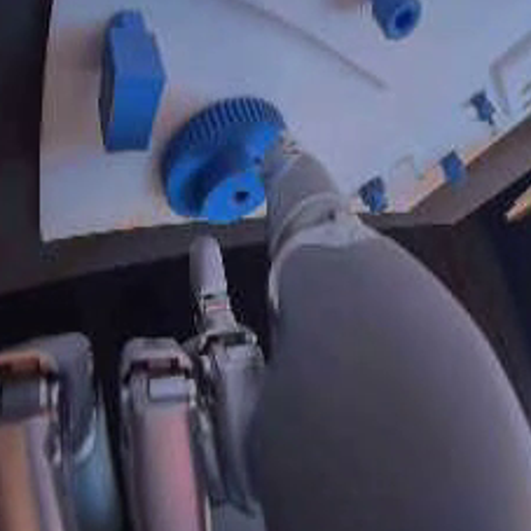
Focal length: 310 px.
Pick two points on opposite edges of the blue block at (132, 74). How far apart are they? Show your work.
True span: about 3.1 cm
Endpoints: (128, 147), (137, 12)
Apparent span = sqrt((137 - 128)^2 + (147 - 12)^2) = 135 px
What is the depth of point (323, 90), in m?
0.13
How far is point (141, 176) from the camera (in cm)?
12.3
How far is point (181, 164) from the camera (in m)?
0.12
